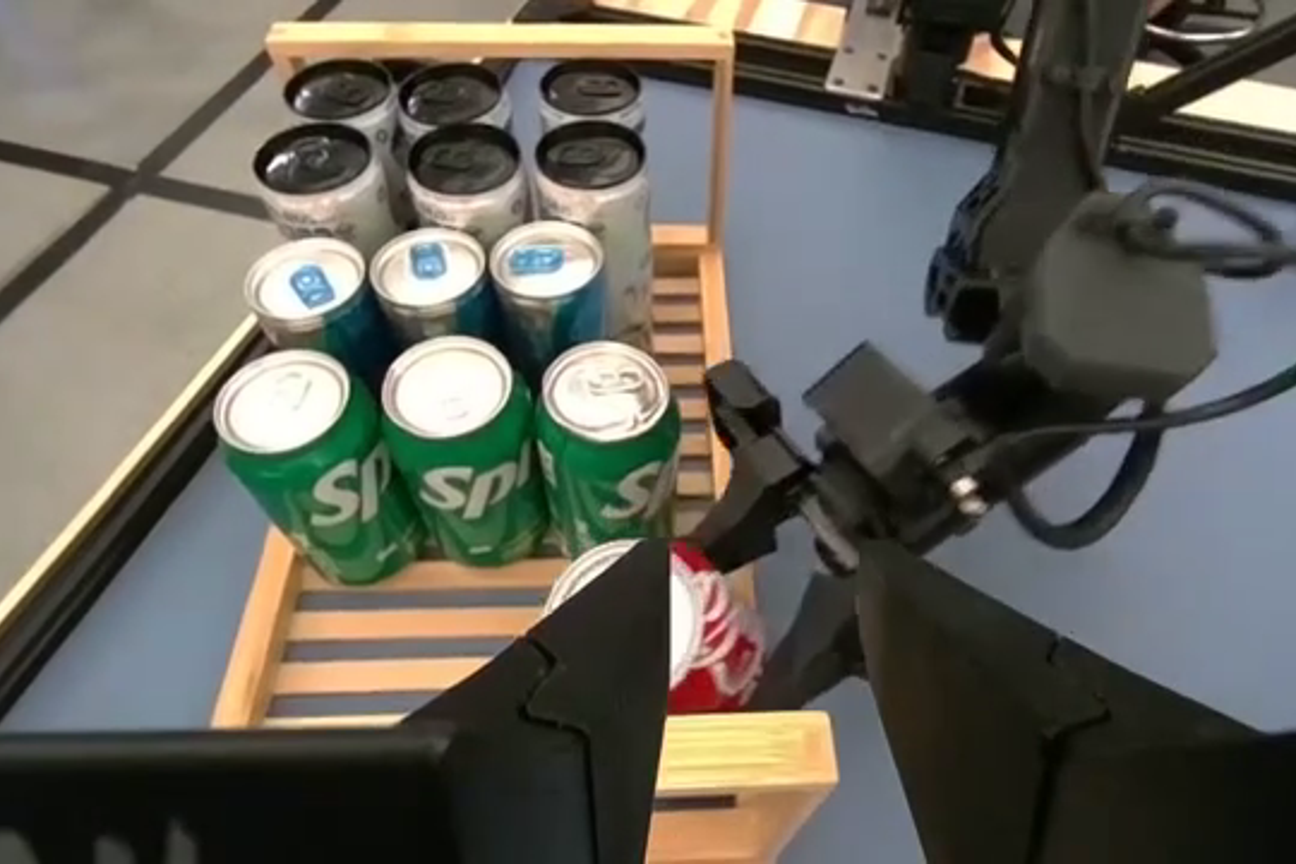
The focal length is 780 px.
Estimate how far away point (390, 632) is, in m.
0.397
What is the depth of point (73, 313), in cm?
167.8
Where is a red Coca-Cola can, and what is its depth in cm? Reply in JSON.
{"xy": [716, 627], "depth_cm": 28.4}
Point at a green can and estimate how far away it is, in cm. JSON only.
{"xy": [306, 454], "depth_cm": 32.0}
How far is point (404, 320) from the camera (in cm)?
34.9
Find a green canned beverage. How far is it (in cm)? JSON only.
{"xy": [608, 418], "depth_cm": 32.5}
